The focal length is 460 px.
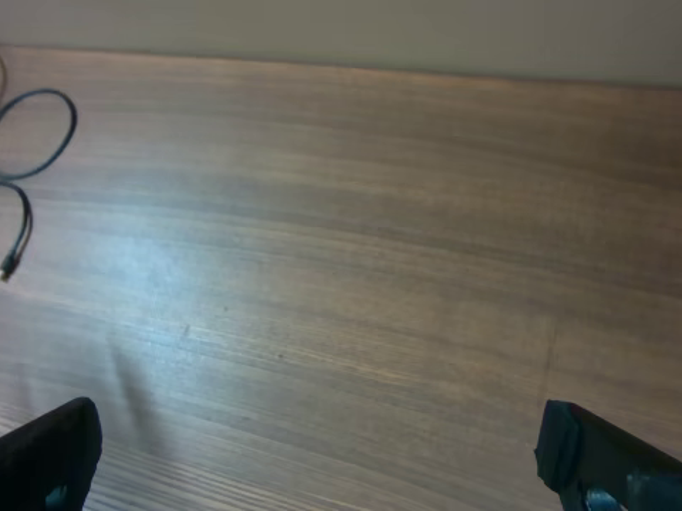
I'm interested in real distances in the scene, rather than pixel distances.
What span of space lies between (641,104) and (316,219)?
1.298 feet

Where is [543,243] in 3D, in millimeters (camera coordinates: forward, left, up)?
(494, -214, 13)

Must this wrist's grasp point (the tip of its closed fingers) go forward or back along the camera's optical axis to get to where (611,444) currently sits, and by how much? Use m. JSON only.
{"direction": "back", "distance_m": 0.019}

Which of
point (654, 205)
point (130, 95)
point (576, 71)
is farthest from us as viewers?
point (130, 95)

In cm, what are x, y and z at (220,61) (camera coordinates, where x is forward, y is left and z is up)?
(64.1, 16.9, 27.3)

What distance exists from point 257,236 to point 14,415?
0.341 meters

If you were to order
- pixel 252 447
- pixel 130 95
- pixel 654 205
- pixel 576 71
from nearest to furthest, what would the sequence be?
1. pixel 252 447
2. pixel 654 205
3. pixel 576 71
4. pixel 130 95

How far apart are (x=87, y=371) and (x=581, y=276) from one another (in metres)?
0.547

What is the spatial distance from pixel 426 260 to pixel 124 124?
45.3cm

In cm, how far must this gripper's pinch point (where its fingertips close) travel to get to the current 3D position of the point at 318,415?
39.2

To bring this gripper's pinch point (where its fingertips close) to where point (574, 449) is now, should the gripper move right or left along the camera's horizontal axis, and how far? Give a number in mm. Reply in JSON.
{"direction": "right", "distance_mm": 47}

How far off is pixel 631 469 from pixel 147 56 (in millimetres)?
753

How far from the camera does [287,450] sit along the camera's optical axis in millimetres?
457

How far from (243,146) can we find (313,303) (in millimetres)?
229

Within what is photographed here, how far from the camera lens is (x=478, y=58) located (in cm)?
55.7

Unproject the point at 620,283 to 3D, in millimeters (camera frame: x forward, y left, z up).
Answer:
(470, -281, -28)

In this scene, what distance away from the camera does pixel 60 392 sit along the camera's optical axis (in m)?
0.509

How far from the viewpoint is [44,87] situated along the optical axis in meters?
0.674

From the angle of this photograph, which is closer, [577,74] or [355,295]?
[355,295]

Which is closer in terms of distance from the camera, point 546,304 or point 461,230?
point 546,304

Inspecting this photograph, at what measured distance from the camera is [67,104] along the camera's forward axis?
65.6cm

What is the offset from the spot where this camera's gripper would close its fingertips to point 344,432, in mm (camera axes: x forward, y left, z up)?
(361, -6, -141)

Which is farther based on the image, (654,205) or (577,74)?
(577,74)

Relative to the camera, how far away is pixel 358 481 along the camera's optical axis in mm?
440

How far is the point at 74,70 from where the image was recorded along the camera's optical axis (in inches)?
26.64

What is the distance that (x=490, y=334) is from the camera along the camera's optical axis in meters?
0.470

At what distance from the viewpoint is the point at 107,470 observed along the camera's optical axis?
473 millimetres
